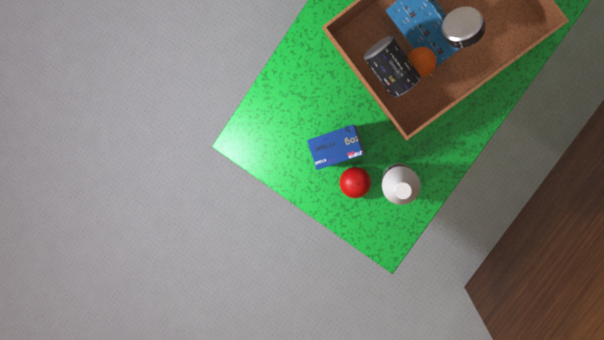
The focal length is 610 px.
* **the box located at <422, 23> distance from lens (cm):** 132
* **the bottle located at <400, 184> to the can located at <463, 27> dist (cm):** 37
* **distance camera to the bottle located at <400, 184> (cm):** 110
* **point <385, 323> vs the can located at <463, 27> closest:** can located at <463, 27>
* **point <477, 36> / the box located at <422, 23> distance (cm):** 14
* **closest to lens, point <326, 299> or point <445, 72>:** point <445, 72>
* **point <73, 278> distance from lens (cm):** 223
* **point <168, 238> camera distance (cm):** 218
